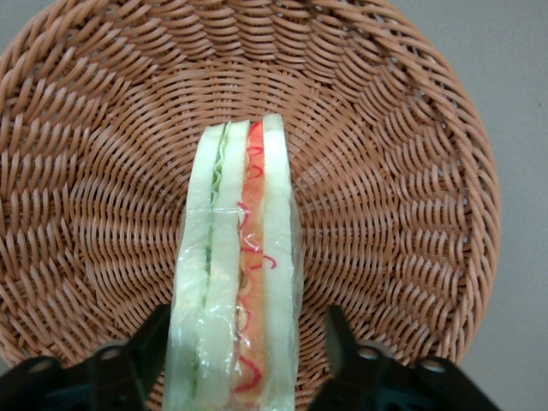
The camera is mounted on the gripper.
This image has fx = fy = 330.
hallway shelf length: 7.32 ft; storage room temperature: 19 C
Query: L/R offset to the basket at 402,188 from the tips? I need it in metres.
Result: For the fingers to line up with the basket at 402,188, the hand should shift 0.090 meters right.
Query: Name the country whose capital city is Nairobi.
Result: Nairobi is the capital city of Kenya.
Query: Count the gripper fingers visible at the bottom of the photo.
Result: There are two gripper fingers visible.
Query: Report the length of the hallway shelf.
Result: 7.32 ft
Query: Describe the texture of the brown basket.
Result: Woven, wicker-like
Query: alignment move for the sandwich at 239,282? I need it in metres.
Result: To line the gripper up with the sandwich at 239,282, it should move 0.003 meters left and 0.028 meters up.
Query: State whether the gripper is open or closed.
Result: Open
